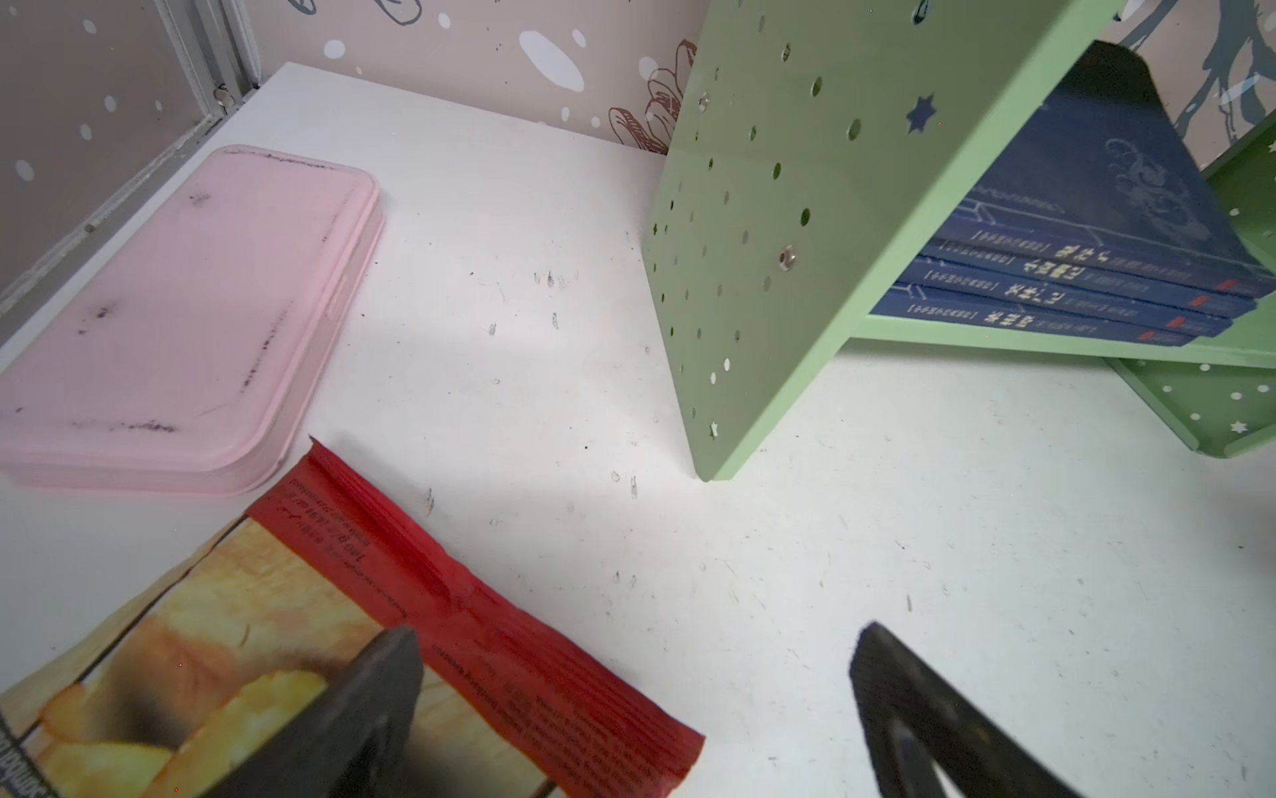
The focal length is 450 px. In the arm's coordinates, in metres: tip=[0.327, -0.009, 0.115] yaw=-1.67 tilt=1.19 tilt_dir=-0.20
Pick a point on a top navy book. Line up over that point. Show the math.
Top navy book: at (1092, 192)
Going straight down, the gripper lands at: (577, 705)
Offset right in the picture ≈ 0.165 m
Offset up in the picture ≈ 0.139 m
Picture right, in the arm's axes = (cos(yaw), sin(yaw)) = (cos(-1.67), sin(-1.67)) = (-0.099, -0.995)
Picture up, in the arm's axes = (-sin(yaw), cos(yaw)) = (0.995, -0.099)
Move = offset right × picture right + offset up × picture up = 0.165 × (-0.099, -0.995) + 0.139 × (0.995, -0.099) = (0.122, -0.178) m
Target = tip + move = (0.327, -0.009) + (0.122, -0.178) = (0.449, -0.187) m
Length of the move = √(0.122² + (-0.178)²) = 0.216 m
Lined up already (within 0.02 m)? 0.216 ≥ 0.02, so no
